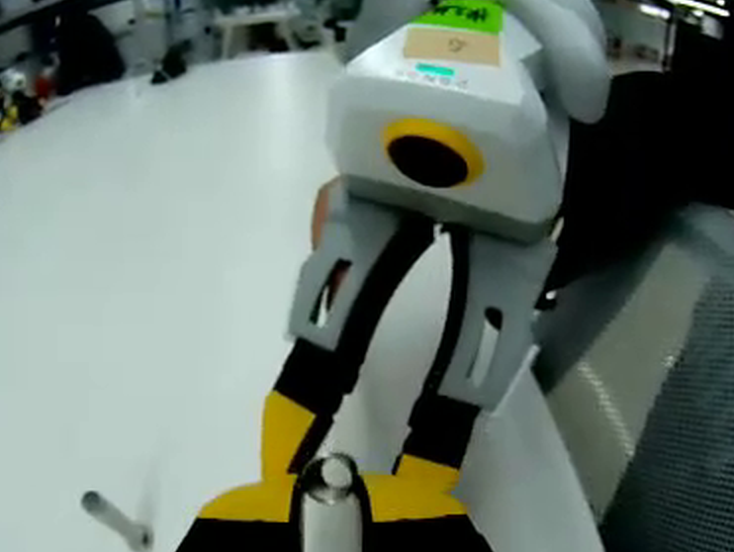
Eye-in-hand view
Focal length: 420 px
Please compute the straight-line distance between the spot at pixel (175, 254) and the spot at pixel (226, 107). In cm, please. Just the number. 54.1
Please compute the straight-line distance between the spot at pixel (519, 268) and the spot at pixel (86, 147). In cm, please. Just the number. 83.6
Please compute the straight-line distance between the spot at pixel (34, 422) and the spot at pixel (242, 270). In cm, please. Just the number. 22.1
Need depth of the spot at pixel (262, 20) from the camera. In cm, please. Just the number. 423.0
Work out how far the spot at pixel (175, 254) is from the camera's viewpoint. In cm, please. Just the number. 38.0
How far into the scene is the spot at pixel (242, 270), counting from the camera? In cm, please. Just the number. 36.1
Say the depth of the spot at pixel (86, 147). In cm, please. Just the number. 66.3
Where along the depth axis is the spot at pixel (226, 107), counting from the camera? In cm, please. Just the number. 79.4
